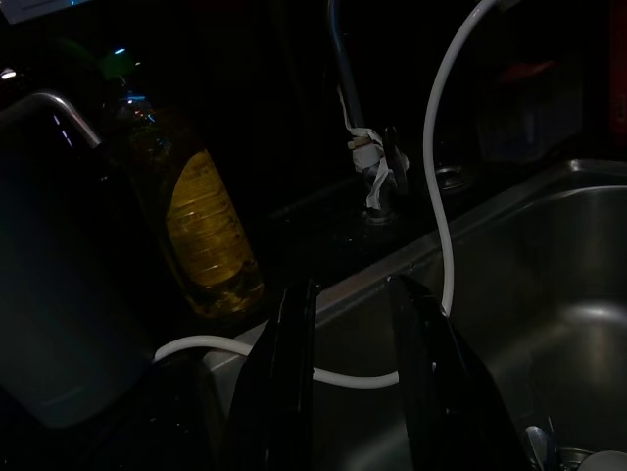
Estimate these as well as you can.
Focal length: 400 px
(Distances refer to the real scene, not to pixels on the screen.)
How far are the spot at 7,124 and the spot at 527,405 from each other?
22.0 inches
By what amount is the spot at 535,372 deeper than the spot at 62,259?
7.0 inches
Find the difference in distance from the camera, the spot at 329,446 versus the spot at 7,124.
7.1 inches
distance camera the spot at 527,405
18.1 inches
